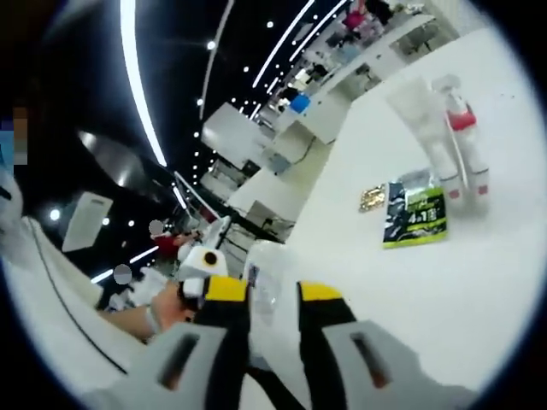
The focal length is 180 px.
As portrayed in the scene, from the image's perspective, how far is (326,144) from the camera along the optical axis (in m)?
2.906

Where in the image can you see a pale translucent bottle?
(265,278)

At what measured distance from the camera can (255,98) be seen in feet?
15.847

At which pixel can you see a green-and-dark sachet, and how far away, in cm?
(410, 218), 22.8 cm

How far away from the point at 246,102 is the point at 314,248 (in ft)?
18.140

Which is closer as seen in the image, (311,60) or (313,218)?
(313,218)

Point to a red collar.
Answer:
(460, 120)

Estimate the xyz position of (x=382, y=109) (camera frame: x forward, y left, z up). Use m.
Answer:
(0.502, -0.392, 0.342)

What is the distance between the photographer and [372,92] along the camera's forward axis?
2.213ft

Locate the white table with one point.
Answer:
(444, 290)

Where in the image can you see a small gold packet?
(372, 201)

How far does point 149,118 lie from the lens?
1877mm

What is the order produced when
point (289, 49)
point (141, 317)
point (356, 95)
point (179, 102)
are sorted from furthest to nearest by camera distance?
point (289, 49)
point (179, 102)
point (356, 95)
point (141, 317)

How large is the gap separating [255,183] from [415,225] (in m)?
1.886

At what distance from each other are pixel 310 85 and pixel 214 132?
265.2 cm

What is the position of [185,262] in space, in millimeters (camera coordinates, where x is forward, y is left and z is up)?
(238, 135, -90)

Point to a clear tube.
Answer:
(414,98)

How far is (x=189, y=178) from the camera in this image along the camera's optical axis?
17.538 ft

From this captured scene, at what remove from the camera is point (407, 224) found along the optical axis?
22.8cm

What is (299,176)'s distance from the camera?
10.400 feet

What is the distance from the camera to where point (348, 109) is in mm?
2237

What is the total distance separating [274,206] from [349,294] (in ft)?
6.030

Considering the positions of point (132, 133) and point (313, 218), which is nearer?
point (313, 218)
